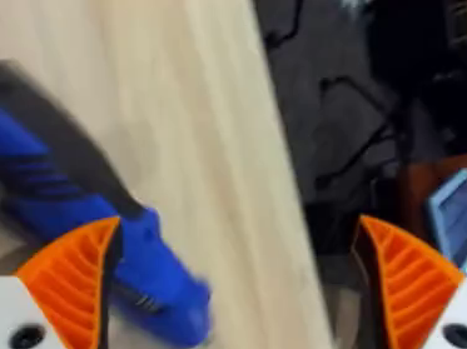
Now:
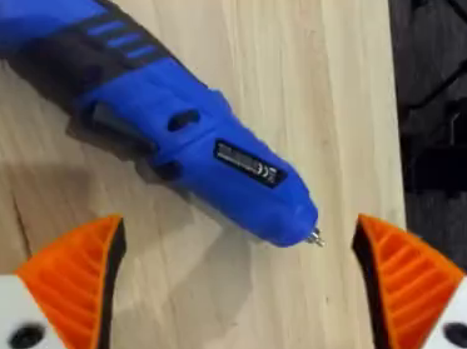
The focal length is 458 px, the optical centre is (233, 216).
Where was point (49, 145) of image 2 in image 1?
out of view
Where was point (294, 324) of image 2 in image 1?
out of view
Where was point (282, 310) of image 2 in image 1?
out of view
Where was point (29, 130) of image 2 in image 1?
out of view
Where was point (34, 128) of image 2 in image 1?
out of view
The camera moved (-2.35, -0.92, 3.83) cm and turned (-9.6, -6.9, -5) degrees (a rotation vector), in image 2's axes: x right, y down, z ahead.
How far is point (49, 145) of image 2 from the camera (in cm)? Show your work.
Same point in image 1: out of view, so can't triangulate
Depth ≈ 21.9 cm
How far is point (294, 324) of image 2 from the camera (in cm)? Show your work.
Same point in image 1: out of view, so can't triangulate
Depth ≈ 35.5 cm
